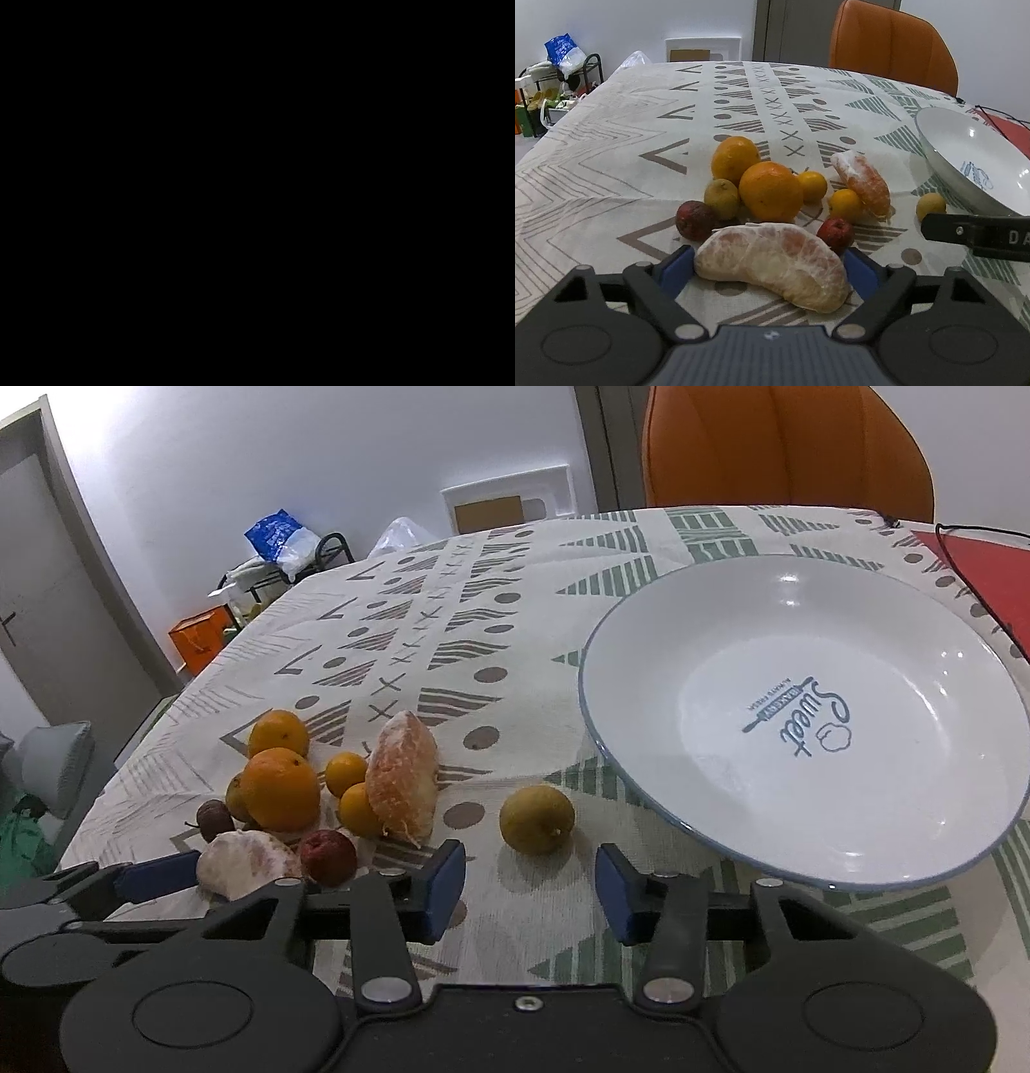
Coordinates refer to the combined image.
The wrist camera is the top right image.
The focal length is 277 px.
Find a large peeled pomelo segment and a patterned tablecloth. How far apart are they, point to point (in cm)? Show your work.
Large peeled pomelo segment: at (774, 268), depth ≈ 14.6 cm
Patterned tablecloth: at (607, 161), depth ≈ 21.3 cm
Difference in the image plane ≈ 16.1 cm
Depth difference = 21.3 - 14.6 = 6.7 cm
Total distance = √(difference in the image plane² + depth difference²) = √(16.1² + 6.7²) = 17.4 cm
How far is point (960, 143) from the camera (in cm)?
30.0
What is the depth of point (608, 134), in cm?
24.7
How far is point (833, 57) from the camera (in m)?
0.614
